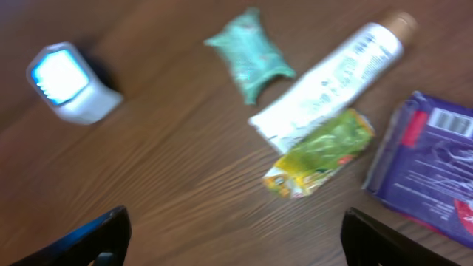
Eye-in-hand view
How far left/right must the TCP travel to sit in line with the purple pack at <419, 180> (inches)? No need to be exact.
Right by 7 in

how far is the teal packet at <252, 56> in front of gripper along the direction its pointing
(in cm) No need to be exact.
28 cm

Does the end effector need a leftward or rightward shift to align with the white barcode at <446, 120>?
Right

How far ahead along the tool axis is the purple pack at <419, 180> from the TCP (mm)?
117 mm

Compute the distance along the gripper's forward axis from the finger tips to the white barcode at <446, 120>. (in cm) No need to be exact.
14 cm

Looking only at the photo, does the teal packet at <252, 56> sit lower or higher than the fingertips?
Higher

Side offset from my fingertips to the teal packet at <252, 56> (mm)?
Right by 24 mm

